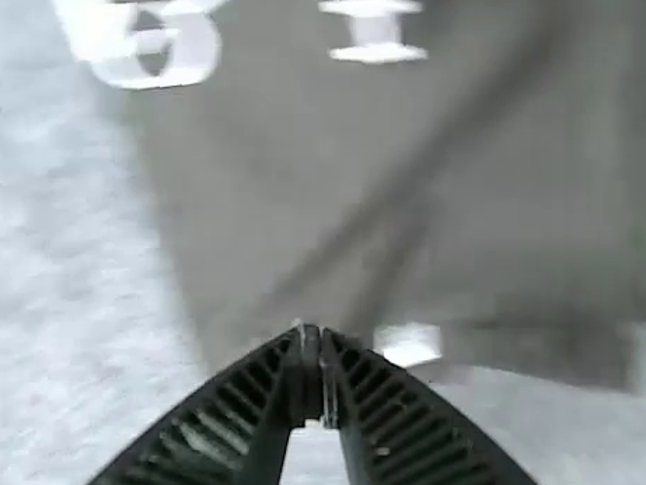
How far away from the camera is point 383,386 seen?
110mm

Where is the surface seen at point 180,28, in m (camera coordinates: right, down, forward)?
(-0.049, -0.073, 0.222)

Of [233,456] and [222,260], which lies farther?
[222,260]

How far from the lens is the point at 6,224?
24.1 cm

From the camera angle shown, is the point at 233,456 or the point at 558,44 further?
the point at 558,44

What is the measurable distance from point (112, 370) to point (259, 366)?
0.153 metres

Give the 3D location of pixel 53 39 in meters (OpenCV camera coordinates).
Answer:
(-0.093, -0.070, 0.224)

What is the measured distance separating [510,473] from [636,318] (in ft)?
0.595

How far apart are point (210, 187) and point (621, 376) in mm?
175

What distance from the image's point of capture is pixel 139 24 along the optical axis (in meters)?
0.222

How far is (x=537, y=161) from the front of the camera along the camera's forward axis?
0.228 metres

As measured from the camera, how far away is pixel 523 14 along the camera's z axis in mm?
216

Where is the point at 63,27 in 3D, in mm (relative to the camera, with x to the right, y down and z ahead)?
(-89, -74, 223)

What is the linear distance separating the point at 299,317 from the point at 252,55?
0.098 m

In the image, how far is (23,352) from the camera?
0.829ft

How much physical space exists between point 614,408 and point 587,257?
0.064 m

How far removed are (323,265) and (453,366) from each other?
66 millimetres

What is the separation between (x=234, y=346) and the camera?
249 millimetres

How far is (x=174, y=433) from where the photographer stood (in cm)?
9.9

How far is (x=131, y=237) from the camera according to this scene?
24.0cm
